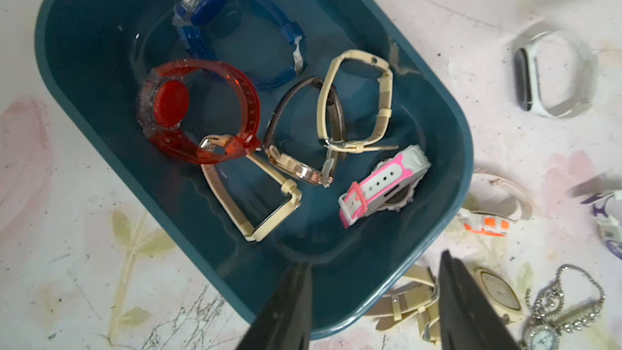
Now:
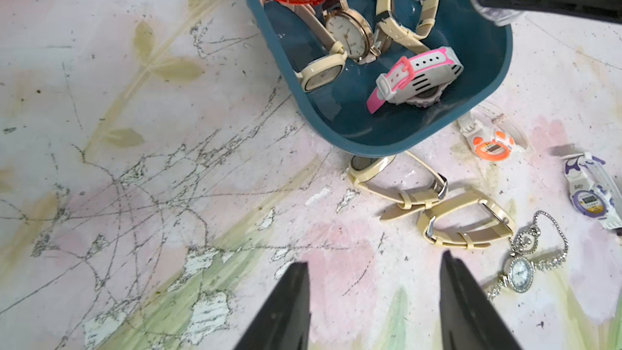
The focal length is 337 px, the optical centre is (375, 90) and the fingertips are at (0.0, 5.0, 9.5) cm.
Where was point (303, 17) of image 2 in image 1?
[251, 160]
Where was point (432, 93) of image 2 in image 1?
[402, 195]
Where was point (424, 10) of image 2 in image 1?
[381, 92]
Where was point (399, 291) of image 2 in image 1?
out of view
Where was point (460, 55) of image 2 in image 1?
[426, 142]
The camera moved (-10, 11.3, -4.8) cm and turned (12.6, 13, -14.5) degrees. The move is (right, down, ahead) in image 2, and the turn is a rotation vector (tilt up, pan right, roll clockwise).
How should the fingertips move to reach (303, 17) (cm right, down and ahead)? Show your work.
Match in image 1: (251, 160)
Lens distortion: small
With the camera's turn undone = (251, 160) rotated by (-12.6, -13, 14.5) degrees = (114, 205)
Shift in x = 114 - 303 = -189 px
Pixels from centre = 114 - 375 = -261 px
Depth = (focal length × move right - pixels from centre × move ahead) / shift = (337 × (-10) - (-261) × (-4.8)) / (-189) = (-3370 - 1252.8) / (-189) = -4622.8 / (-189) = 24.5 cm
Right of the camera ≈ -5.2 cm
Down from the camera ≈ -4.9 cm
Offset = (right, down, depth) - fingertips = (-5.2, -4.9, 24.5) - (0.0, 5.0, 9.5) = (-5.2, -9.9, 15.0) cm
Would closing now pinch that exact spot? no
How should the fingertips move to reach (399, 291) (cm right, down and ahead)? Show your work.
Match in image 1: out of view, so can't triangulate
Depth ≈ 24.3 cm
Right of the camera ≈ 1.7 cm
Down from the camera ≈ 13.6 cm
Offset = (right, down, depth) - fingertips = (1.7, 13.6, 24.3) - (0.0, 5.0, 9.5) = (1.7, 8.6, 14.8) cm
Would closing now pinch that exact spot? no
